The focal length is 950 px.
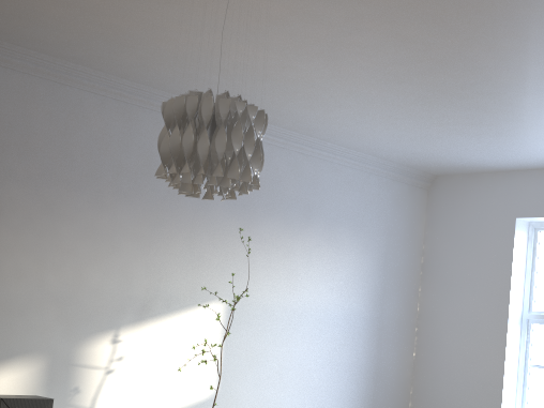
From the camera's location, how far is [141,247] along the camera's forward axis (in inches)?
245

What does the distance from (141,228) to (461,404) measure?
3.12m

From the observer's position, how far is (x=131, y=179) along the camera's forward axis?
6181 mm

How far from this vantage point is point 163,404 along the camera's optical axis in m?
6.27

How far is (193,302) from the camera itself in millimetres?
6471

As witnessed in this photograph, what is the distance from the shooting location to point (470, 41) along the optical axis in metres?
4.60

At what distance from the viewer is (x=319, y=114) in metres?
6.41

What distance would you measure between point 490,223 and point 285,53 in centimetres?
322

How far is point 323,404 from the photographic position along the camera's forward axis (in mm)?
7279

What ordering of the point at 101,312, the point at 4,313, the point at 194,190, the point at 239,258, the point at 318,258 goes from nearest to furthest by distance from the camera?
the point at 194,190 < the point at 4,313 < the point at 101,312 < the point at 239,258 < the point at 318,258

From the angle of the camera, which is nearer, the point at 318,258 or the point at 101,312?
the point at 101,312

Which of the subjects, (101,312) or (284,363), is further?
(284,363)

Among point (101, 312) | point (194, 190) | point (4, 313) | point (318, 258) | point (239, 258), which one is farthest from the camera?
point (318, 258)

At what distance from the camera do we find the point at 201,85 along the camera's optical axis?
6.00m

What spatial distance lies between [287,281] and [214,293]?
695mm

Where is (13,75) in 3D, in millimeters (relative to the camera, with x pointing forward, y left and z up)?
(5677, 1471, 728)

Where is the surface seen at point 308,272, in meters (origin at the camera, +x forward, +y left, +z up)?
(7.22, -0.28, -0.52)

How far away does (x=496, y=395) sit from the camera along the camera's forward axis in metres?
7.36

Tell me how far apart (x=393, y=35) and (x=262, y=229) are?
256 centimetres

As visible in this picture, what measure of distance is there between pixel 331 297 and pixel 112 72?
2525 millimetres

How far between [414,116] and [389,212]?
1.82m

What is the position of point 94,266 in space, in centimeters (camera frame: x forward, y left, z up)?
(597, 109, -39)

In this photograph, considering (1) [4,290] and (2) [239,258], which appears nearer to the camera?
(1) [4,290]
